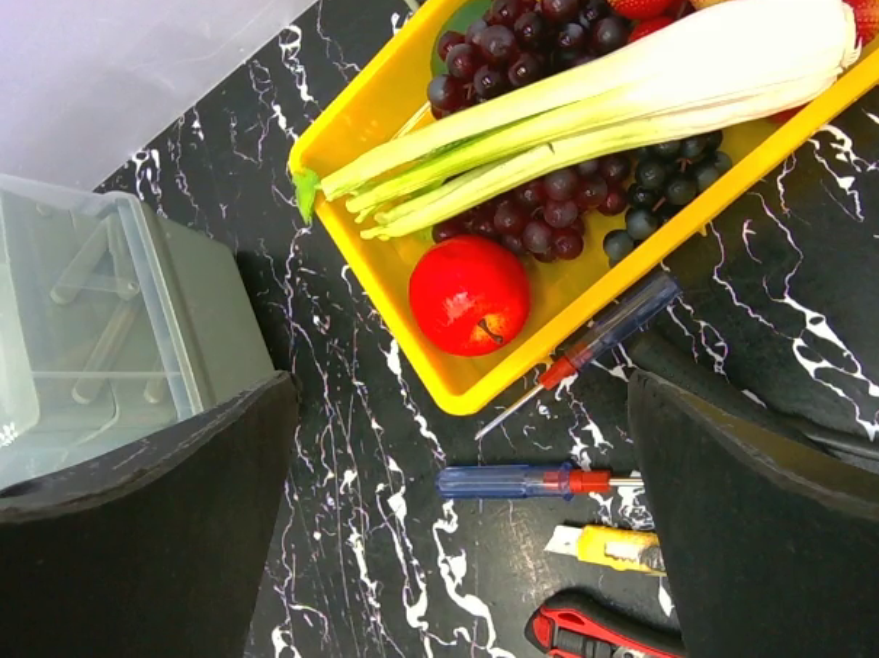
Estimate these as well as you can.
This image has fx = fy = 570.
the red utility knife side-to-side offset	6.4 cm to the right
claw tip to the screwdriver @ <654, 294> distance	23.5 cm
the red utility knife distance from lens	34.3 cm
